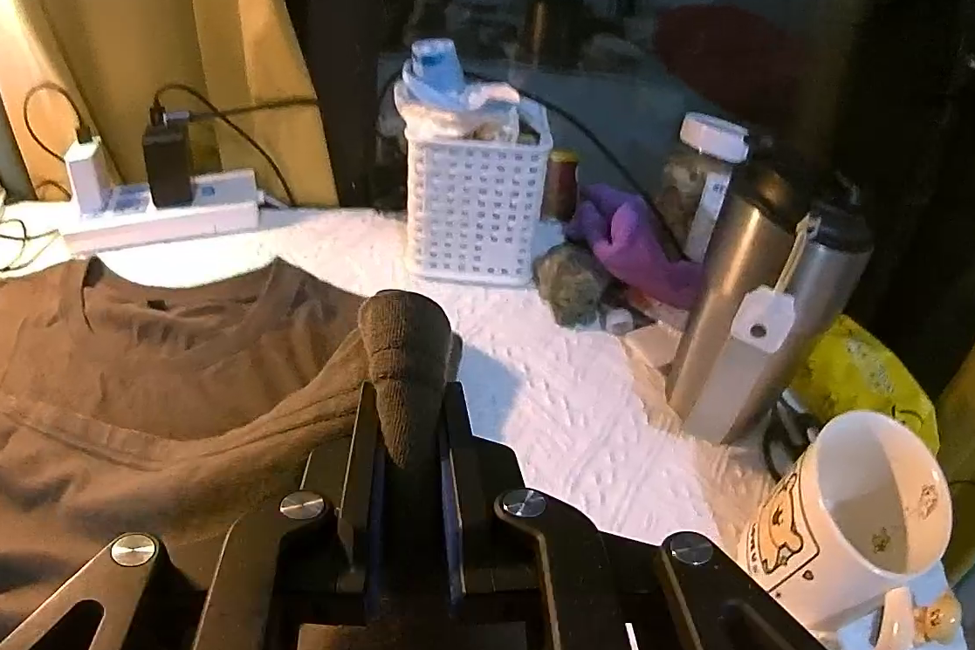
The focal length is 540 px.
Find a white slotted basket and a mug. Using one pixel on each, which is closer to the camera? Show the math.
White slotted basket: pixel (474, 196), depth ~ 36.2 cm
Mug: pixel (808, 530), depth ~ 15.9 cm
Compare the depths: 15.9 < 36.2
Closer: mug
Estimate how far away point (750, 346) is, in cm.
21.6
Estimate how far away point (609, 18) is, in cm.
46.3
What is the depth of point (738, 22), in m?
0.482
